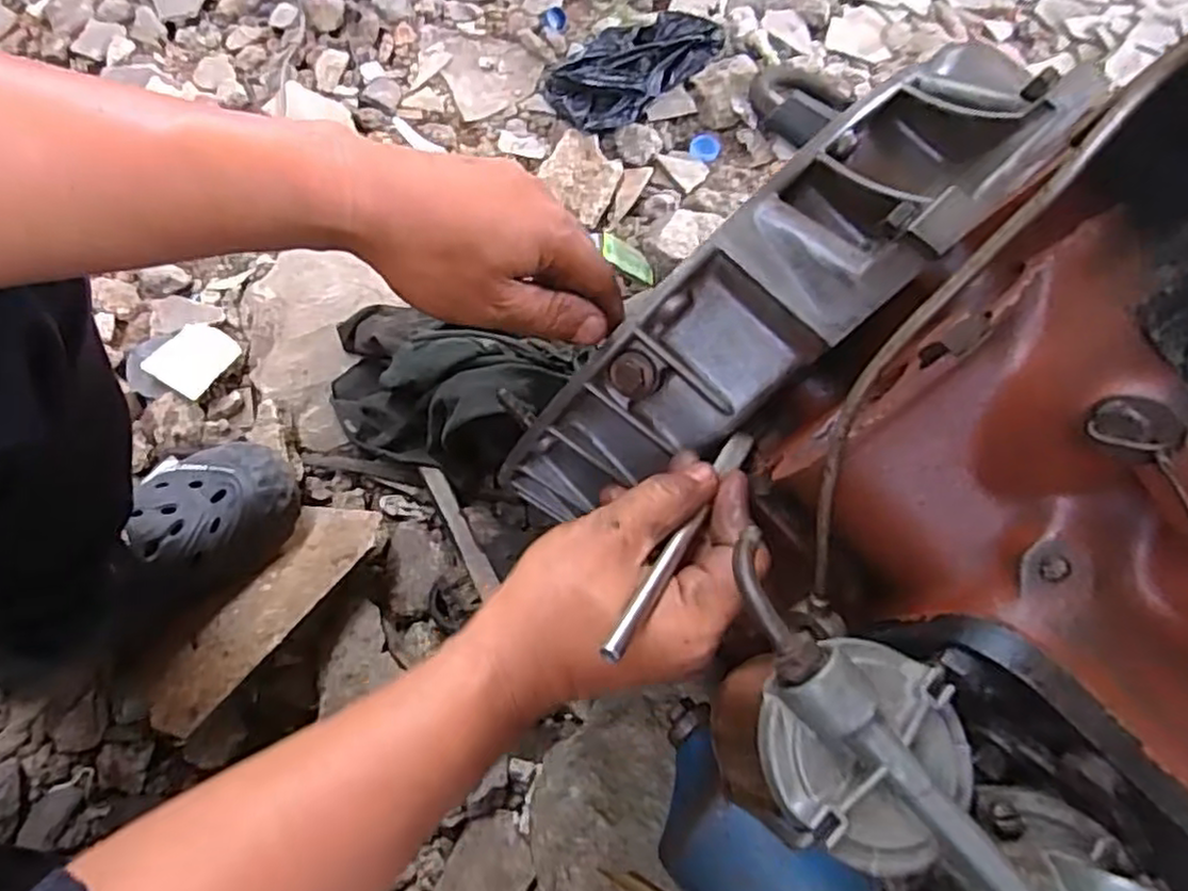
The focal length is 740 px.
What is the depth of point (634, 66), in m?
0.827
